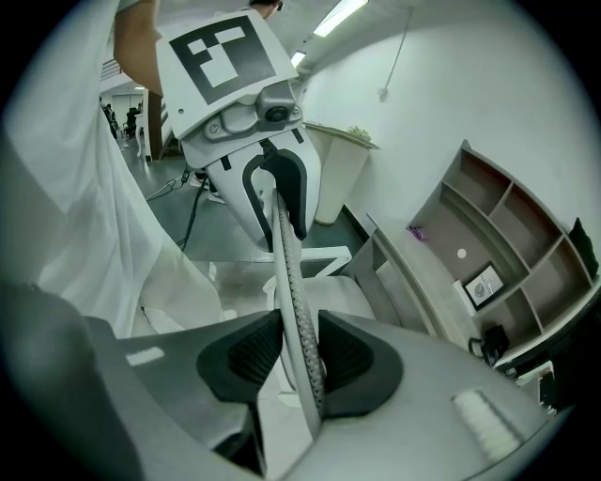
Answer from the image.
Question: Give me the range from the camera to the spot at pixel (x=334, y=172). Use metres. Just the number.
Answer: 1.011

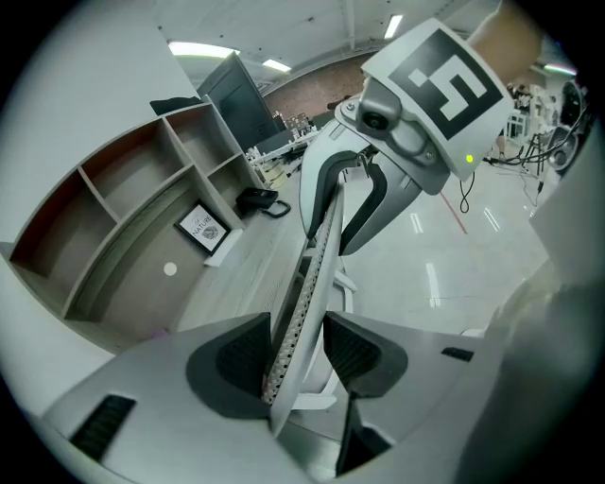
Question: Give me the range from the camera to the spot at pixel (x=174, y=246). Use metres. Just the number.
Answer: 0.438

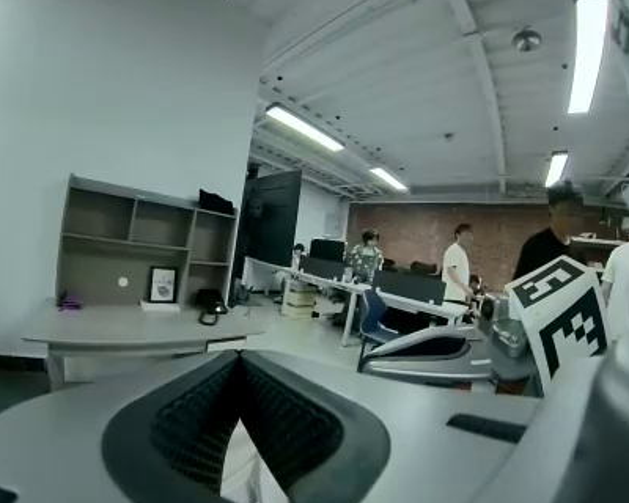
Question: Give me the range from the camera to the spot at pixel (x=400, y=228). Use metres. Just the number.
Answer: 5.915

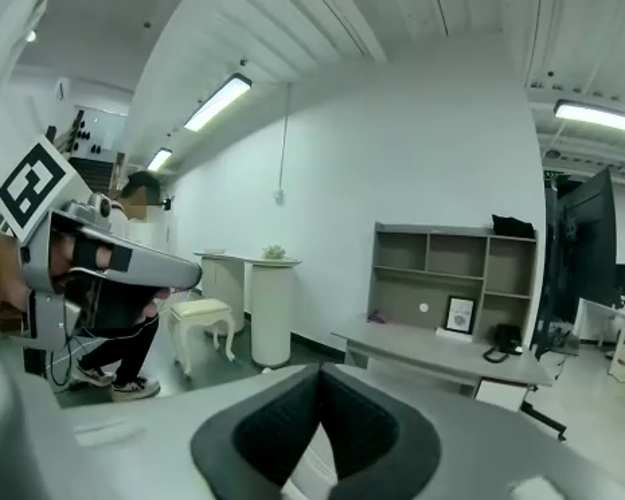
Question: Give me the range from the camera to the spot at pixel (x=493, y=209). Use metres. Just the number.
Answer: 0.880

